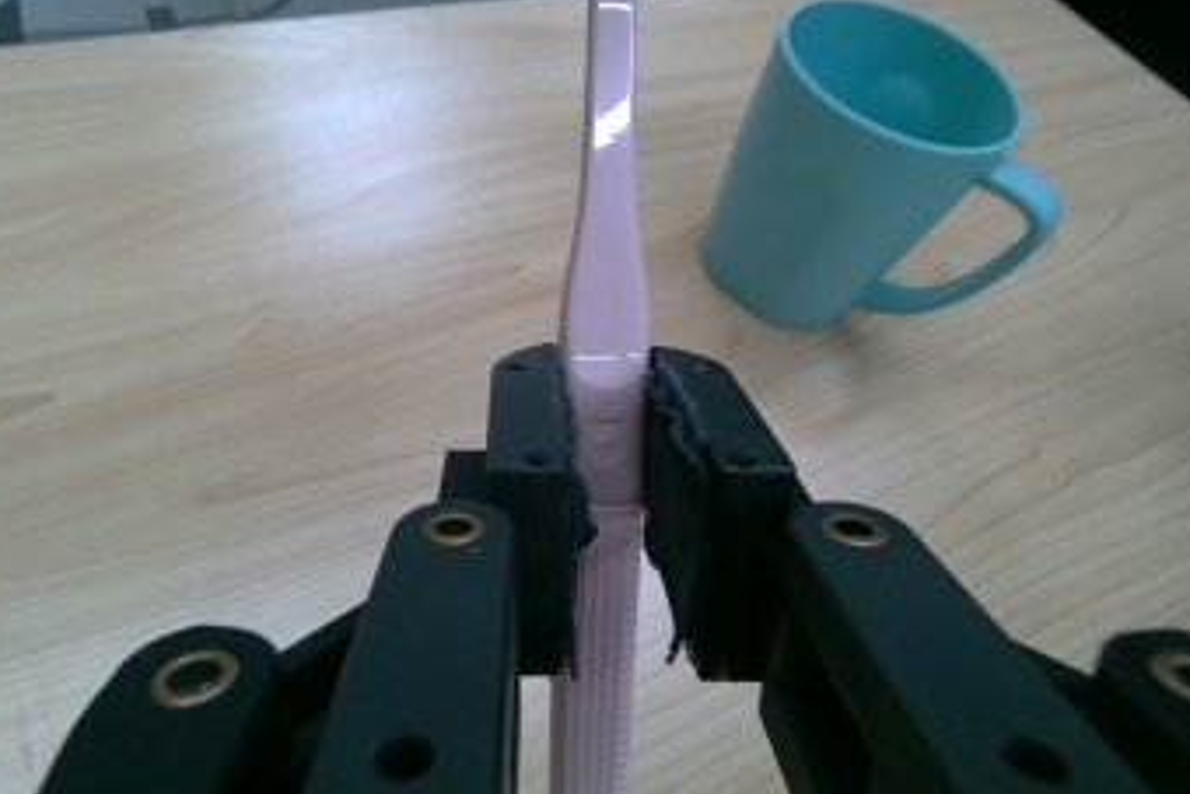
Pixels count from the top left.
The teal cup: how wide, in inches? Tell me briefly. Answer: 4.2 in
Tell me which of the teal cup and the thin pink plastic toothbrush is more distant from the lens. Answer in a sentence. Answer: The teal cup lies farther out.
